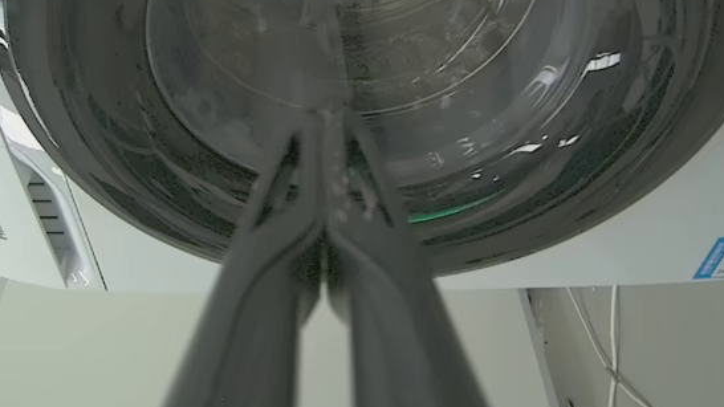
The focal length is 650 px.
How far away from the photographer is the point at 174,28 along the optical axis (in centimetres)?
44.0

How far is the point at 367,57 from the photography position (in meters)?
0.517

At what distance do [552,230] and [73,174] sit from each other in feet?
1.271

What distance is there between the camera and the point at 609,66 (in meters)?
0.460

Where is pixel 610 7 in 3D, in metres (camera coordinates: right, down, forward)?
(0.160, -0.126, 0.419)

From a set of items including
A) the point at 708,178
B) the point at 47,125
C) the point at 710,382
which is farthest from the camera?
the point at 710,382

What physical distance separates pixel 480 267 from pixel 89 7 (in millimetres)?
396

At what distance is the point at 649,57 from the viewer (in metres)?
0.443

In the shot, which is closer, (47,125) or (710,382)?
(47,125)

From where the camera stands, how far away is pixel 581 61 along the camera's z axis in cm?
46.7

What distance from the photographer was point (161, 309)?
5.127 feet

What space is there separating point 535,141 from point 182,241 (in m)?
0.302

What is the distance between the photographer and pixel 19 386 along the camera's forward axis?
1.458m

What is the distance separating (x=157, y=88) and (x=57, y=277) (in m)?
0.276

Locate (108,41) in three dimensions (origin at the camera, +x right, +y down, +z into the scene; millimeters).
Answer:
(-167, -105, 409)

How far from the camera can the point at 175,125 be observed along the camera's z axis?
0.493m

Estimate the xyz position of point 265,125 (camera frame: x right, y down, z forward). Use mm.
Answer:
(-80, -65, 538)

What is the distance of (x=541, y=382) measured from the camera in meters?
1.536

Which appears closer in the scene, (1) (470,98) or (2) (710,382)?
(1) (470,98)

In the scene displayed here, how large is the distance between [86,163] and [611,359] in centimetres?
107.7

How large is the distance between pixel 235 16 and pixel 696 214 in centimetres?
45.6

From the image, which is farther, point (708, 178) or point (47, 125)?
point (708, 178)

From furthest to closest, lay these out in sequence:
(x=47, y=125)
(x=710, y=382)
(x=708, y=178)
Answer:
(x=710, y=382) → (x=708, y=178) → (x=47, y=125)
